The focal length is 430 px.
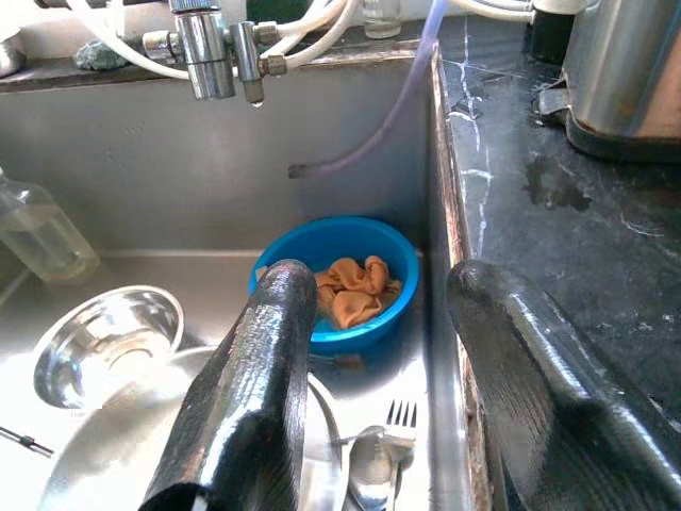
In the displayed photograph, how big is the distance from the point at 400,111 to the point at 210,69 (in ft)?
0.636

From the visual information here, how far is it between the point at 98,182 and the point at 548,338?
1.758 ft

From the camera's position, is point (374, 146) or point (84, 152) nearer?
point (374, 146)

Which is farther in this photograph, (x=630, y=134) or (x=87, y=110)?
(x=87, y=110)

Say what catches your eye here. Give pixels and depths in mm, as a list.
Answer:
- large steel plate (117, 458): 327 mm

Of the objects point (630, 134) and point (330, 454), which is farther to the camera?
point (330, 454)

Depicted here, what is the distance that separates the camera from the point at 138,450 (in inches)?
13.15

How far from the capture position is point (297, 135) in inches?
15.95

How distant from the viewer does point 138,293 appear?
1.463ft

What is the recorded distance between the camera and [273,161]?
0.432m

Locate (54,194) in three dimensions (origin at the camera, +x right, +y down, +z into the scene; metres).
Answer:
(-0.346, -0.071, 0.509)

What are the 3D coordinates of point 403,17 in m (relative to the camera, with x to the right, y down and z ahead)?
(0.053, -0.201, 0.362)

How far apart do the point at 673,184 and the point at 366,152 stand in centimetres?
27.0

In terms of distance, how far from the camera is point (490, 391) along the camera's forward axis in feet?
0.278

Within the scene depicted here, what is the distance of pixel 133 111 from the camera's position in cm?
41.6

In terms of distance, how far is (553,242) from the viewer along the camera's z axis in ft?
0.500

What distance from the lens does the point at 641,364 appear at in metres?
0.114
